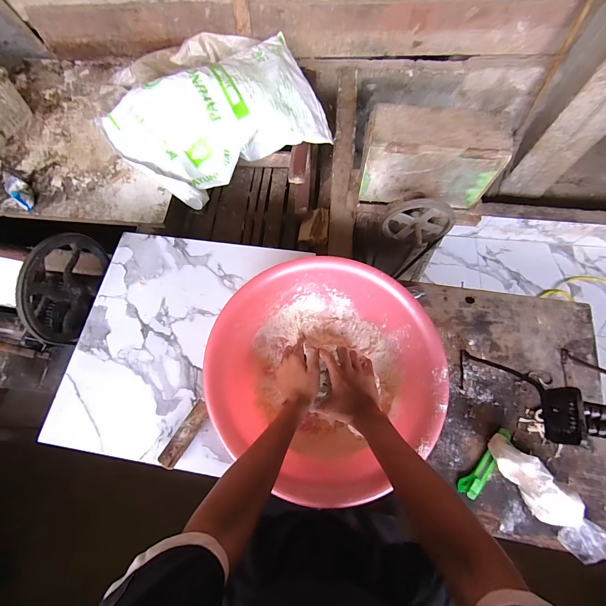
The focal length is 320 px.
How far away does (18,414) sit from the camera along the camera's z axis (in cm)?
110.2

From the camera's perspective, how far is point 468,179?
2.971ft

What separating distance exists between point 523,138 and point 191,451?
1.855m

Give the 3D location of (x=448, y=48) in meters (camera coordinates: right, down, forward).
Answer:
(0.595, -1.039, 1.301)

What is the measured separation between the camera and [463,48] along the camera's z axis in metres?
1.298

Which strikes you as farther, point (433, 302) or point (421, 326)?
point (433, 302)

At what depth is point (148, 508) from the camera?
1321 millimetres

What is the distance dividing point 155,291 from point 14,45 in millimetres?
1494

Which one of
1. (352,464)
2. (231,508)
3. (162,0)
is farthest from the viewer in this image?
(162,0)

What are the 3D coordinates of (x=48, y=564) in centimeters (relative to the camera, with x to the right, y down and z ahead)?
(-92.0, 94.7, 115.5)

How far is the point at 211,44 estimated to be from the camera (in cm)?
127.5

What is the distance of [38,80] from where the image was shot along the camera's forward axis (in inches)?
52.04

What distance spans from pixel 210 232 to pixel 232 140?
353 millimetres

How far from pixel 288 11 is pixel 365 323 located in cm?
128.7

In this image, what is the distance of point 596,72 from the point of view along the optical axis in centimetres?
116.3

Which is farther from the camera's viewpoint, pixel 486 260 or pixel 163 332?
pixel 486 260

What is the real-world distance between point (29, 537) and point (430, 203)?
5.882 feet

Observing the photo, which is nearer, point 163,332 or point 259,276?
point 259,276

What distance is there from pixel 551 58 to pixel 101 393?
1.950 meters

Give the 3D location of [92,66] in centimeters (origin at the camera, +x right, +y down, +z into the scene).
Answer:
(-89.3, -100.2, 135.2)

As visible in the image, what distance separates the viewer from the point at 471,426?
0.620 metres

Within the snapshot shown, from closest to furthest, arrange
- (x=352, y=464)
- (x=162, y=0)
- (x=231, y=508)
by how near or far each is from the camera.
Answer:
(x=231, y=508) → (x=352, y=464) → (x=162, y=0)

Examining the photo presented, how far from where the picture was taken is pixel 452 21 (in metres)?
1.223
